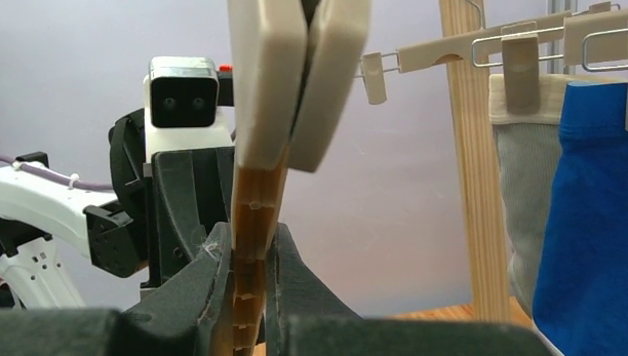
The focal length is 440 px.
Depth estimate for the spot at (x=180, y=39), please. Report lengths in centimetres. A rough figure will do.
72 centimetres
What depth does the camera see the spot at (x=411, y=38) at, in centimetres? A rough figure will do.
77 centimetres
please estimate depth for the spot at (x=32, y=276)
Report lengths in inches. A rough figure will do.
20 inches
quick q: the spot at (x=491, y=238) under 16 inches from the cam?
no
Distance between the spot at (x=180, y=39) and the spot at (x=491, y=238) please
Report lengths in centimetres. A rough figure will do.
57 centimetres
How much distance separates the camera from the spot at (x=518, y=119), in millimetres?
315 millimetres
